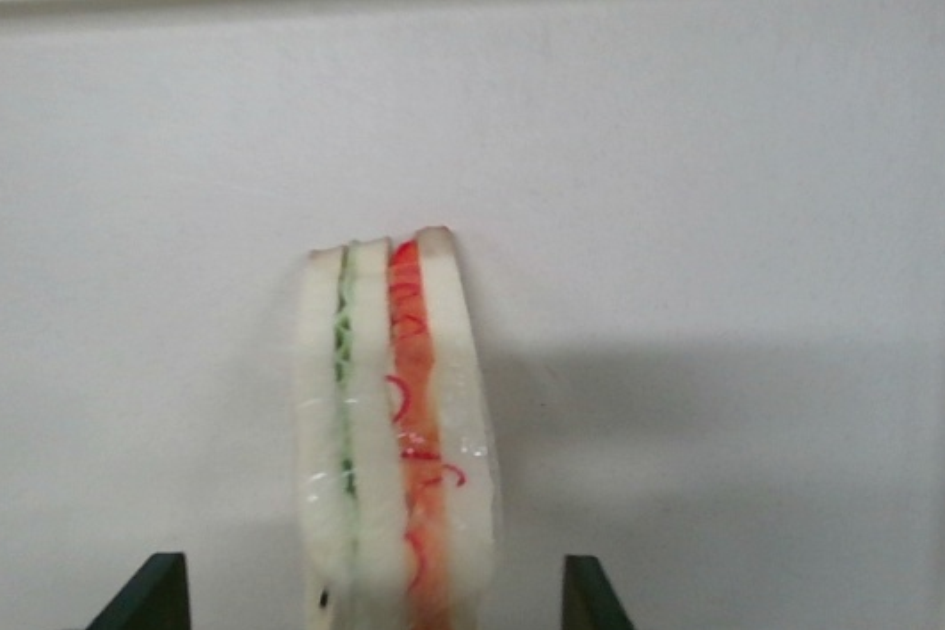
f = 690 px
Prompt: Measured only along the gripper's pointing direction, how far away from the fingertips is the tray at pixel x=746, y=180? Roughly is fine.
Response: 3 in along the approach axis.

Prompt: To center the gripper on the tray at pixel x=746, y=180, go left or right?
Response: Should be right.

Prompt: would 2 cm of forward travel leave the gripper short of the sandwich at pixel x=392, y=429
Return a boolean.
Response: False

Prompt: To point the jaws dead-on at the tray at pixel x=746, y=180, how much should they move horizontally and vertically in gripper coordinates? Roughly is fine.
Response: Move 4 in to the right and 4 in up.

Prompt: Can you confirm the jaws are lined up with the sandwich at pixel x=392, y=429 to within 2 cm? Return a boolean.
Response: False

